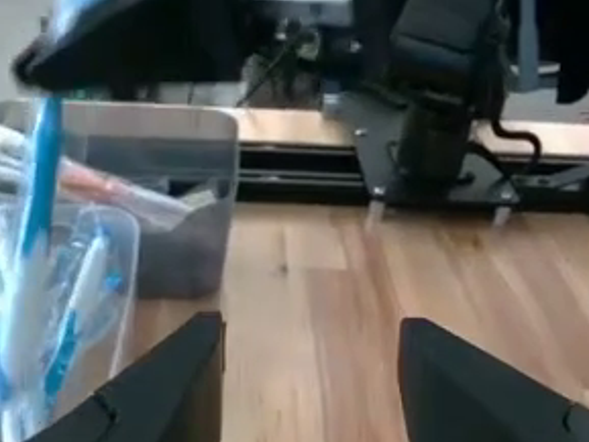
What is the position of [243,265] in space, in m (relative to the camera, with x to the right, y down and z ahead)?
(-0.039, 0.033, 0.487)

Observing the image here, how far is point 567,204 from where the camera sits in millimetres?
585

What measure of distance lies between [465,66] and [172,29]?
0.288 metres

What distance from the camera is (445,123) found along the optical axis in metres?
0.534

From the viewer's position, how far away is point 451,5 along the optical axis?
19.00 inches

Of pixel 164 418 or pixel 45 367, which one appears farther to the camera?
pixel 45 367

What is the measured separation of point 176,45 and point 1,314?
18.1 centimetres

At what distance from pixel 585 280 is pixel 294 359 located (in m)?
0.244

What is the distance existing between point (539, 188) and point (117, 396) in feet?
1.809

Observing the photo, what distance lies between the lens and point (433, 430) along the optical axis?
90 millimetres

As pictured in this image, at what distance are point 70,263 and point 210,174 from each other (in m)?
0.184

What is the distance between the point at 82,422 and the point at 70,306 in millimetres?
292

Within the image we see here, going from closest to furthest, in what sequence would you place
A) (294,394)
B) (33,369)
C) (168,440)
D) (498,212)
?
(168,440) → (33,369) → (294,394) → (498,212)

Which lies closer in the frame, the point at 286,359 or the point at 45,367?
the point at 45,367

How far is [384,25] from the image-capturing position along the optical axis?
0.230 meters

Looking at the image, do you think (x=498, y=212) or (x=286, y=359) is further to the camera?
(x=498, y=212)

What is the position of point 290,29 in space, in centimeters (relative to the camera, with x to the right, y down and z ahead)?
(-0.2, -7.2, 25.1)

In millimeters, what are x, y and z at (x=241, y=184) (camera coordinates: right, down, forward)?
(-45, -30, 550)

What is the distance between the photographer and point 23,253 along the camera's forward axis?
0.353m

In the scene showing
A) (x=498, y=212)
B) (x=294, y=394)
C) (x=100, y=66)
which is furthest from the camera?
(x=498, y=212)

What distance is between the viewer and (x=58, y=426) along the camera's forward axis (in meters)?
0.067

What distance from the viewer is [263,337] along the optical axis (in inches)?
16.79

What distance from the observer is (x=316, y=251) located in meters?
0.510
